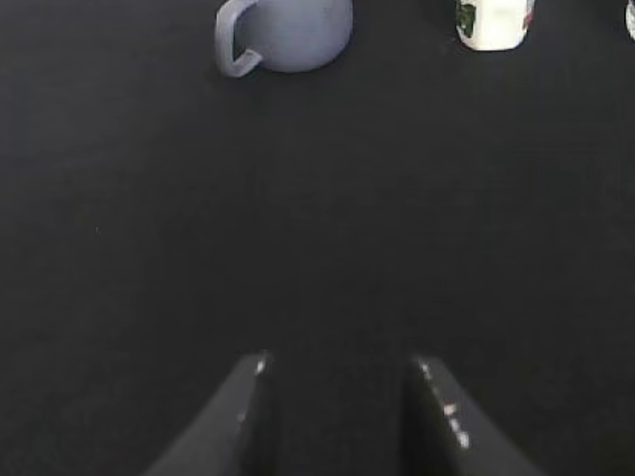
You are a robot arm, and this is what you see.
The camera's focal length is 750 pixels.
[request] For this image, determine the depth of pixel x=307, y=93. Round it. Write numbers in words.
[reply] Twenty-one inches.
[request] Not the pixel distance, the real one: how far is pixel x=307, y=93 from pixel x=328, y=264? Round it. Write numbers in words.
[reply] Six inches.
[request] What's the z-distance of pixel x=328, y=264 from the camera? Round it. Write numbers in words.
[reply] Seventeen inches.
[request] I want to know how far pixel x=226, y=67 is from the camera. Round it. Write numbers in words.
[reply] Twenty-one inches.
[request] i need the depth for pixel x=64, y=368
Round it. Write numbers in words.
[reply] Sixteen inches.
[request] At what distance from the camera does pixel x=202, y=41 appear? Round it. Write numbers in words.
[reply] Twenty-three inches.
